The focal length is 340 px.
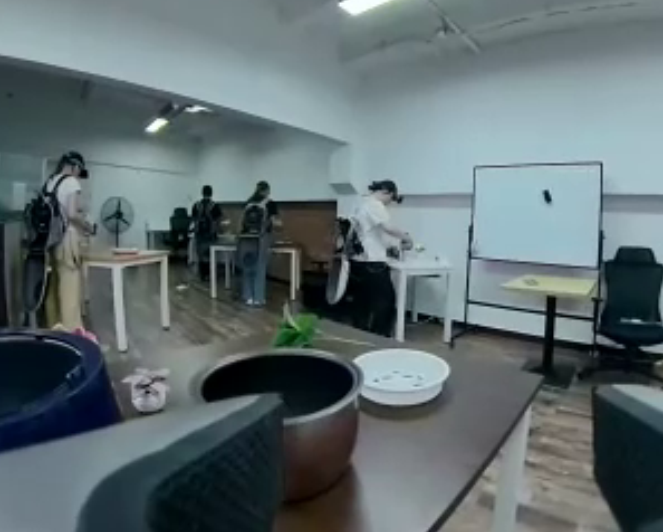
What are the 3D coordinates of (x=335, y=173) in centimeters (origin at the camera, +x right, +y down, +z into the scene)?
(2.6, -115.9, 422.0)

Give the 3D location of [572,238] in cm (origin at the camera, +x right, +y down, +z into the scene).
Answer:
(190.9, -19.2, 223.3)

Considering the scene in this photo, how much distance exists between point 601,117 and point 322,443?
3.123m

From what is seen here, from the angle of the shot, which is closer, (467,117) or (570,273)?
(570,273)

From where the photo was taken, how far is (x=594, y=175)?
6.668ft

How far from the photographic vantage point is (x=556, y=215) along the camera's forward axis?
231.5 centimetres

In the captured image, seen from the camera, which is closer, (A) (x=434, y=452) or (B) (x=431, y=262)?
(A) (x=434, y=452)

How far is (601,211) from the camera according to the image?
203.6cm

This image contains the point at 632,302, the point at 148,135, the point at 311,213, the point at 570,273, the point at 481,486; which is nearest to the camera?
the point at 481,486

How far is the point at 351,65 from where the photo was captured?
3.812 m

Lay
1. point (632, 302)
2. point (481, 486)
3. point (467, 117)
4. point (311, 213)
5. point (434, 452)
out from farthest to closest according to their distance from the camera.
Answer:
1. point (311, 213)
2. point (467, 117)
3. point (632, 302)
4. point (481, 486)
5. point (434, 452)

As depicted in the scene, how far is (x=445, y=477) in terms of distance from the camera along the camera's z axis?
43.8cm

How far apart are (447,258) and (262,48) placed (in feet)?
9.523

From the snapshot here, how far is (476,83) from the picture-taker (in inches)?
113.02

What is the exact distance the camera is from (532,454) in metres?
1.341

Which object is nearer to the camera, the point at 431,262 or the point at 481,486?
the point at 481,486

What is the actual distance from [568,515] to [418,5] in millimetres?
3860

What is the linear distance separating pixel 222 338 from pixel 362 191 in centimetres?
229.4

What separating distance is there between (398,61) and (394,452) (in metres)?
4.127

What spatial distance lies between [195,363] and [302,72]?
11.452 feet

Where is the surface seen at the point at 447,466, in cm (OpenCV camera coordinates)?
(15.7, 30.9, 46.0)

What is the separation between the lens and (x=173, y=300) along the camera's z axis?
4.468 m

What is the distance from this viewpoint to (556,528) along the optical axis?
2.939 ft
